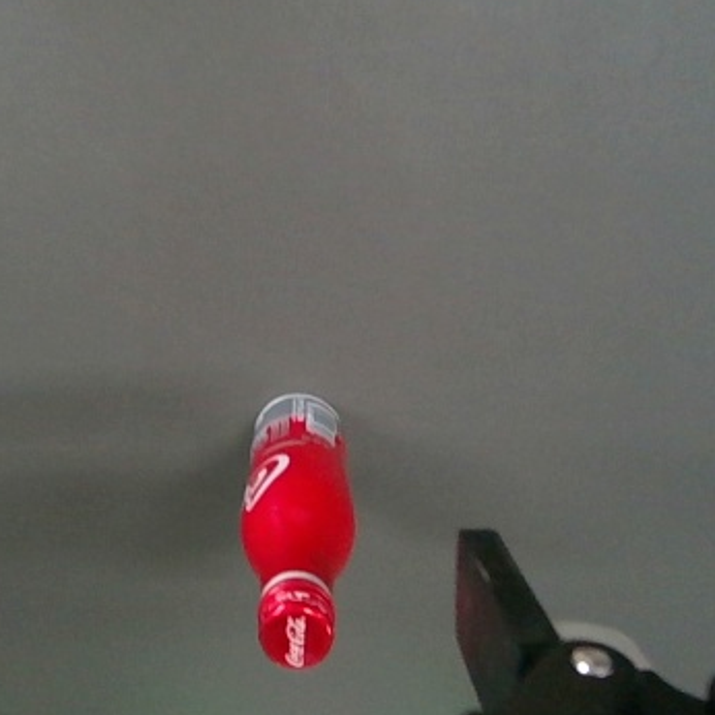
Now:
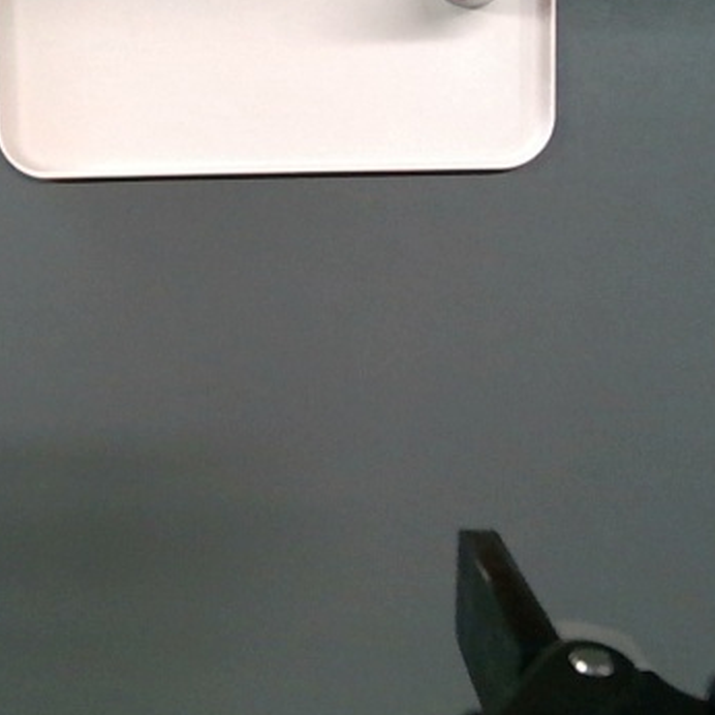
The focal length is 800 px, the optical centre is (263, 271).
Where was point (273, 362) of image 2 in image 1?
[259, 141]
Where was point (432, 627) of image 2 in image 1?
[460, 476]
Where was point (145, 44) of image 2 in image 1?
out of view
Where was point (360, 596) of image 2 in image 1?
[371, 440]
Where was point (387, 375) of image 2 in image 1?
[407, 155]
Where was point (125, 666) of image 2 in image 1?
[80, 532]
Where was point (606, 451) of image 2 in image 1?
[685, 252]
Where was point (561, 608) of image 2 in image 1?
[619, 450]
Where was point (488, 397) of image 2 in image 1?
[538, 184]
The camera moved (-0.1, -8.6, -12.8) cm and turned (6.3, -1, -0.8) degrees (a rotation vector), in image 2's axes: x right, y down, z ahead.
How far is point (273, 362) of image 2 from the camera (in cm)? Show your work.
Match in image 1: (259, 141)
Lens distortion: small
With the camera's turn undone = (259, 141) rotated by (-6.3, 1, 0.8) degrees = (274, 230)
Parallax in y = 230 − 362 = -132 px
Pixels from centre = 230 − 271 = -41 px
Depth = (focal length × move down − pixels from centre × move ahead) / parallax = (800 × (-8.6) − (-41) × (-12.8)) / (-132) = (-6880 − 524.8) / (-132) = -7404.8 / (-132) = 56.1 cm
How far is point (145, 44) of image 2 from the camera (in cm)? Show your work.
Match in image 1: out of view, so can't triangulate
Depth ≈ 54.1 cm
